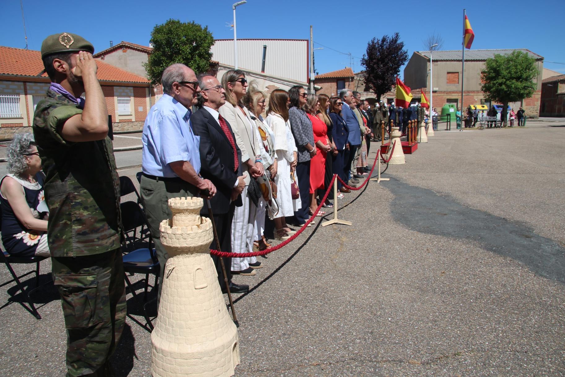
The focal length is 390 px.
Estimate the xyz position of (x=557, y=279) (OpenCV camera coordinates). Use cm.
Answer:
(285, 94, 408)

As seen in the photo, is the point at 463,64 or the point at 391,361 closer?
the point at 391,361

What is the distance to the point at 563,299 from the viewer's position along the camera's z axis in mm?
3645

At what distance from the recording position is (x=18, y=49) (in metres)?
29.7

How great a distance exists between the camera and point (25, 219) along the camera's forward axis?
3596 millimetres

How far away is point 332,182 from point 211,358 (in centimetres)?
459

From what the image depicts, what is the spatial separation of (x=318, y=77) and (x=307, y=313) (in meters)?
53.9

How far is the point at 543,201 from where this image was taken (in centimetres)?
730

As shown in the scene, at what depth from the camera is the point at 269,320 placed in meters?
3.38

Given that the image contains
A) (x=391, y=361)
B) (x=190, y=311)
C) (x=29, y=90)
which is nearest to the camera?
(x=190, y=311)

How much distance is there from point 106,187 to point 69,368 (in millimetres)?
1023

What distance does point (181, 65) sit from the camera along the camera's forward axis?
10.2 ft

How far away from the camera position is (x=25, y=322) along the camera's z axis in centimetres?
345

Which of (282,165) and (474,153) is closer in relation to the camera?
(282,165)

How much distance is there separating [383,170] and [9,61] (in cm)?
2794

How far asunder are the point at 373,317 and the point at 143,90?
34.3 meters

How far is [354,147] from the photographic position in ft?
29.9

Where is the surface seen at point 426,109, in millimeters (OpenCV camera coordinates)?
(12055, -6645, 33094)

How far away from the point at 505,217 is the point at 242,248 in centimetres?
450

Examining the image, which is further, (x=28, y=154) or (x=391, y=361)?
(x=28, y=154)

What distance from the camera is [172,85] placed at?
9.97ft

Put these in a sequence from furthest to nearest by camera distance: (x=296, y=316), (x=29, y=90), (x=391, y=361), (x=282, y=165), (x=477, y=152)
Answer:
(x=29, y=90), (x=477, y=152), (x=282, y=165), (x=296, y=316), (x=391, y=361)

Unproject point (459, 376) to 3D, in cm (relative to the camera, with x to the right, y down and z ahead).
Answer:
(118, 125, 263)
